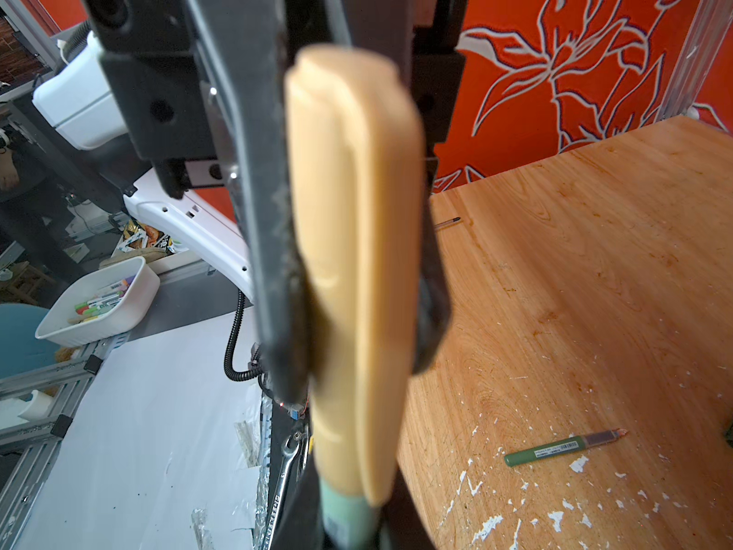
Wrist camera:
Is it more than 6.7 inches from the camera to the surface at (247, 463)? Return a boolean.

true

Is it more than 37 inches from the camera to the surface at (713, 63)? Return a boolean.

false

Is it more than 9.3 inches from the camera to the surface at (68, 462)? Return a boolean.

true

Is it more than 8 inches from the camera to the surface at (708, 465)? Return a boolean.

true

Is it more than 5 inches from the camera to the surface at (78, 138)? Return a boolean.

true

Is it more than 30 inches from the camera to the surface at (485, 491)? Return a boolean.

false

